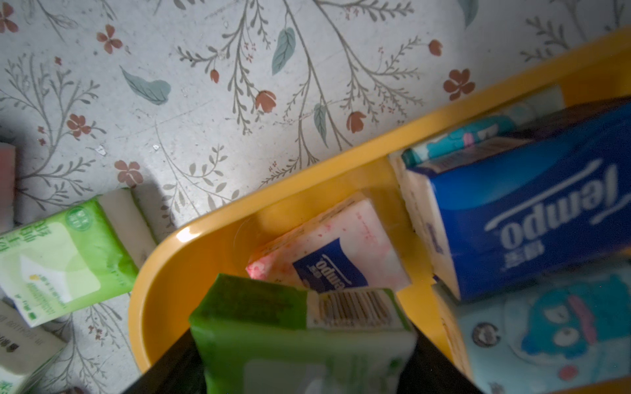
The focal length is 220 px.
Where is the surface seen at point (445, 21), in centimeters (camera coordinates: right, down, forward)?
(7.7, -8.9, 12.2)

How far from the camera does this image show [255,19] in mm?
122

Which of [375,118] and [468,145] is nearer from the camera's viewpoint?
[468,145]

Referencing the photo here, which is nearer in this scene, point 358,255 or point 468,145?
point 468,145

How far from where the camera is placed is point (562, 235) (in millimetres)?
80

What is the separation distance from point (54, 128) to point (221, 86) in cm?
10.6

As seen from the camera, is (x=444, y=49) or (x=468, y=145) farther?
(x=444, y=49)

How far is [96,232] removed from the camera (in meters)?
0.12

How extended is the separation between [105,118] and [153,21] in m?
0.06

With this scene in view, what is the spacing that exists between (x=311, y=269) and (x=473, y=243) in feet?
0.23

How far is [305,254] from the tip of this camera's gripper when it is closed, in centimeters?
2.9

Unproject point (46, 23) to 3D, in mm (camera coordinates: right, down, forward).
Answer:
(-143, -88, 122)

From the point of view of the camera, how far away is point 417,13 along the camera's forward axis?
0.398 ft

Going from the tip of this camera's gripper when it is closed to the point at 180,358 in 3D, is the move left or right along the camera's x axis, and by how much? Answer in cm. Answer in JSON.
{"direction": "left", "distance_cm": 3.6}

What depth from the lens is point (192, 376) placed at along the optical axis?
0.07 m

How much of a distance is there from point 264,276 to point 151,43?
0.448ft

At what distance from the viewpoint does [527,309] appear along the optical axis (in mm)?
90

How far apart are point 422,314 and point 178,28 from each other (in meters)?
0.22

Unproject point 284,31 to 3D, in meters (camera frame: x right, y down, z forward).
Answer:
(-0.012, -0.084, 0.123)

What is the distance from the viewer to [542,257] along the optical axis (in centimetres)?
8.2

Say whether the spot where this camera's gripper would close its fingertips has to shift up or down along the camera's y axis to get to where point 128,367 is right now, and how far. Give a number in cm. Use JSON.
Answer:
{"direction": "down", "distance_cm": 7.5}

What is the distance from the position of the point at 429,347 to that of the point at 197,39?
168 millimetres

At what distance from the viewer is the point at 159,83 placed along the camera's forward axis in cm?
12.9

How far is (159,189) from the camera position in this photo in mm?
142

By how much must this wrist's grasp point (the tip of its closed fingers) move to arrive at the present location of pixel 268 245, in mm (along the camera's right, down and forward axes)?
(-23, -22, 35)
